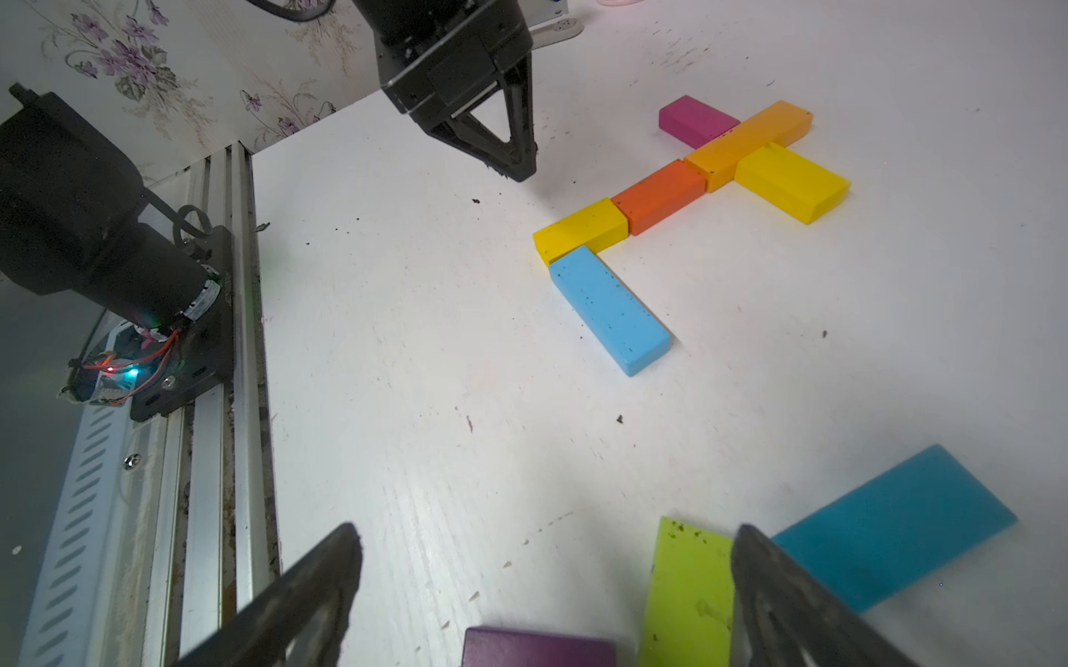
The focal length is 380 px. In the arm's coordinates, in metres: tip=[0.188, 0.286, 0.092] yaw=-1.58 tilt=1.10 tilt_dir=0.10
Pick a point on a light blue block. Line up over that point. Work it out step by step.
Light blue block: pixel (617, 318)
Going straight down, the gripper lands at: (580, 577)
Gap right in the image ≈ 0.031 m
Gap up in the image ≈ 0.116 m
Image right, in the arm's axes = (cos(yaw), sin(yaw)) = (cos(-1.58), sin(-1.58)) = (-0.009, -1.000)
Image up, in the arm's axes = (-sin(yaw), cos(yaw)) = (1.000, -0.009)
Move = gap right · image right + gap up · image up = 0.031 · (-0.009, -1.000) + 0.116 · (1.000, -0.009) = (0.116, -0.032) m
Target = tip + move = (0.188, 0.286) + (0.116, -0.032) = (0.304, 0.254) m
Length of the move = √(0.116² + (-0.032)²) = 0.120 m
Already lined up (within 0.02 m)? 0.120 ≥ 0.02, so no
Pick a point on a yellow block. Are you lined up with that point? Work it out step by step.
Yellow block: pixel (780, 123)
Going straight down, the gripper lands at: (580, 577)
Gap right in the image ≈ 0.164 m
Gap up in the image ≈ 0.258 m
Image right, in the arm's axes = (cos(yaw), sin(yaw)) = (cos(-1.58), sin(-1.58)) = (-0.009, -1.000)
Image up, in the arm's axes = (-sin(yaw), cos(yaw)) = (1.000, -0.009)
Move = gap right · image right + gap up · image up = 0.164 · (-0.009, -1.000) + 0.258 · (1.000, -0.009) = (0.257, -0.166) m
Target = tip + move = (0.188, 0.286) + (0.257, -0.166) = (0.445, 0.120) m
Length of the move = √(0.257² + (-0.166)²) = 0.306 m
Lined up (within 0.02 m)? 0.306 ≥ 0.02, so no
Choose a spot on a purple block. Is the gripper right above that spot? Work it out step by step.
Purple block: pixel (691, 121)
Going straight down, the gripper lands at: (580, 577)
Gap right in the image ≈ 0.108 m
Gap up in the image ≈ 0.284 m
Image right, in the arm's axes = (cos(yaw), sin(yaw)) = (cos(-1.58), sin(-1.58)) = (-0.009, -1.000)
Image up, in the arm's axes = (-sin(yaw), cos(yaw)) = (1.000, -0.009)
Move = gap right · image right + gap up · image up = 0.108 · (-0.009, -1.000) + 0.284 · (1.000, -0.009) = (0.283, -0.111) m
Target = tip + move = (0.188, 0.286) + (0.283, -0.111) = (0.471, 0.175) m
Length of the move = √(0.283² + (-0.111)²) = 0.304 m
Lined up (within 0.02 m)? 0.304 ≥ 0.02, so no
